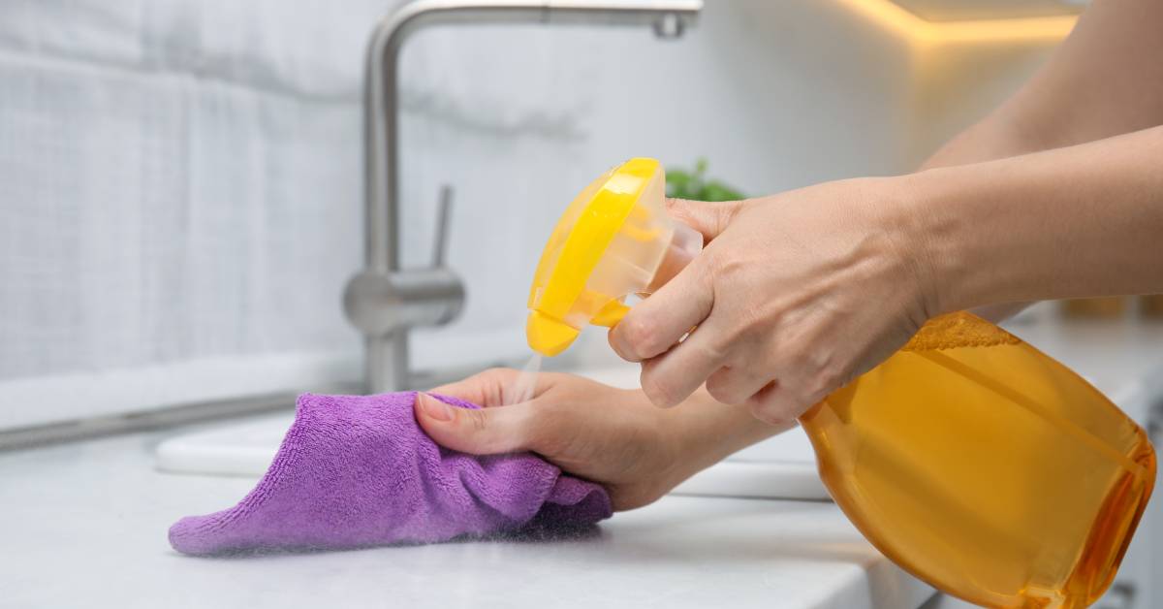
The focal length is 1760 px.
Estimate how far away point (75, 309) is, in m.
1.040
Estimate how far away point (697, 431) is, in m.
0.846
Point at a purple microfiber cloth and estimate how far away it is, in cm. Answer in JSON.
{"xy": [386, 486], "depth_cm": 75.0}
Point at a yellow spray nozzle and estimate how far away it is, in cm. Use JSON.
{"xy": [600, 254], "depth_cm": 69.3}
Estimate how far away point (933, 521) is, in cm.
75.3
